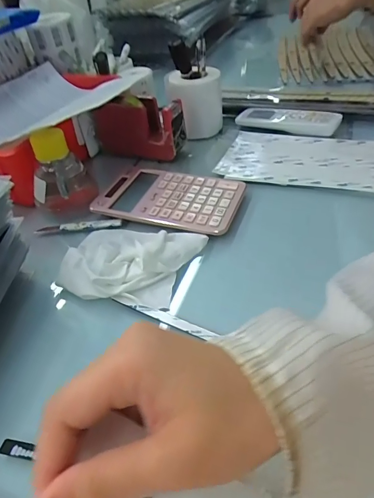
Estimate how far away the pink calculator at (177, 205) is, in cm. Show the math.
Edges: (99, 195), (235, 215)
Real size ≈ 17.5 cm
Apparent size = sqrt((235 - 99)^2 + (215 - 195)^2) = 137 px
Focal length ≈ 390 px
Distance = focal length * real size / apparent size = 390 * 17.5 / 137 = 49.8 cm
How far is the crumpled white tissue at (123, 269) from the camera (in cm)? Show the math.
Edges: (57, 283), (207, 237)
Real size ≈ 16.7 cm
Apparent size = sqrt((207 - 57)^2 + (283 - 237)^2) = 157 px
Distance = focal length * real size / apparent size = 390 * 16.7 / 157 = 41.5 cm
